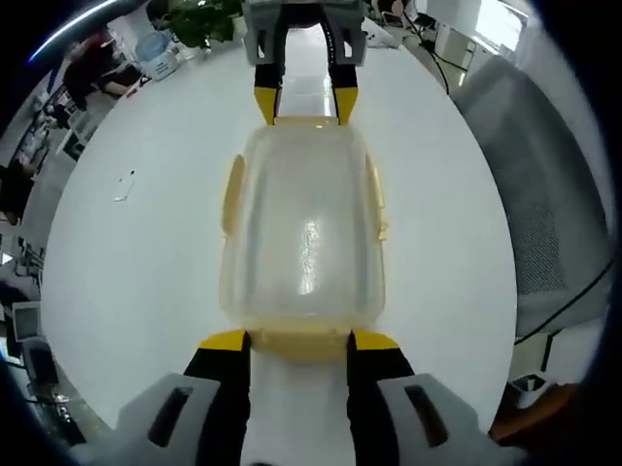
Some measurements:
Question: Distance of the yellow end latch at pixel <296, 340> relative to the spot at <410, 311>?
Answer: Approximately 113 mm.

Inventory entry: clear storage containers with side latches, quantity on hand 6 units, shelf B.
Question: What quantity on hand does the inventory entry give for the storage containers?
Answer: 6 units

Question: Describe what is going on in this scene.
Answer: A translucent plastic container with yellowish latches sits on a white table, with yellow-tipped gripper fingers at its two ends. A grey mesh chair stands to the right, and a plant, a water jug and people can be seen in the room behind and to the left.

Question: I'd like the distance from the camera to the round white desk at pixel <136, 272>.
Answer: Approximately 193 mm.

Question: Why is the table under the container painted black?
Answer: The table under the container is white, not black.

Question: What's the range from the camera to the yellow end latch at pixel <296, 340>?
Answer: Approximately 109 mm.

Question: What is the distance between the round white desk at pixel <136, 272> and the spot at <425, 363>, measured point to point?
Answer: Approximately 342 mm.

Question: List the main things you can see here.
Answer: Plastic container, white table, gripper fingers, grey mesh chair, green plant, water jug, people

